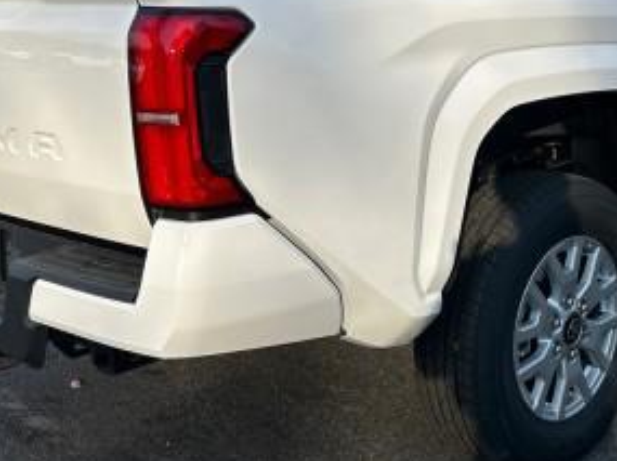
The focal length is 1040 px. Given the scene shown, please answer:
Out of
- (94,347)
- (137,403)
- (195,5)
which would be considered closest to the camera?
(195,5)

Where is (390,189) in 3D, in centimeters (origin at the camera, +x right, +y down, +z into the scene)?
(19, -9, 238)

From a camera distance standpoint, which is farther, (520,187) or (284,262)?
(520,187)

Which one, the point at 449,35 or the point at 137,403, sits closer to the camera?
the point at 449,35

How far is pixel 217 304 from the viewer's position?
2.20 m

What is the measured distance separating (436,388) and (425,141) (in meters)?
0.68

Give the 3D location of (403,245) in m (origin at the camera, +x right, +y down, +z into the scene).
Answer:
(0.22, 0.04, 2.43)

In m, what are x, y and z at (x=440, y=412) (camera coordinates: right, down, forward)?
(0.35, 0.47, 2.73)

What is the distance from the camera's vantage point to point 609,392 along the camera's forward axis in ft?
10.0

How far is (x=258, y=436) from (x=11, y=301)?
3.53 feet

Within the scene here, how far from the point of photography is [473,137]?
250 centimetres

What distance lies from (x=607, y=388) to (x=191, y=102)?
1637 mm

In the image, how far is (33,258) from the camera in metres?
2.52

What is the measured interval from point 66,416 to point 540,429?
161 centimetres

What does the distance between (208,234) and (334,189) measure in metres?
0.30

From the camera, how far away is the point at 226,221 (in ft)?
7.20

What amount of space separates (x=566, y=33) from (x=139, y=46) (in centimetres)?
123

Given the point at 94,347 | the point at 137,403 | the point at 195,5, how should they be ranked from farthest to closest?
the point at 137,403
the point at 94,347
the point at 195,5

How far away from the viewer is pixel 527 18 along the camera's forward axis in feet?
8.63

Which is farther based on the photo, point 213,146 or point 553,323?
point 553,323

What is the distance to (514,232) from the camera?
266 cm

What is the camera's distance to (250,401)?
356 centimetres

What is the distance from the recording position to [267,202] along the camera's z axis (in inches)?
87.6
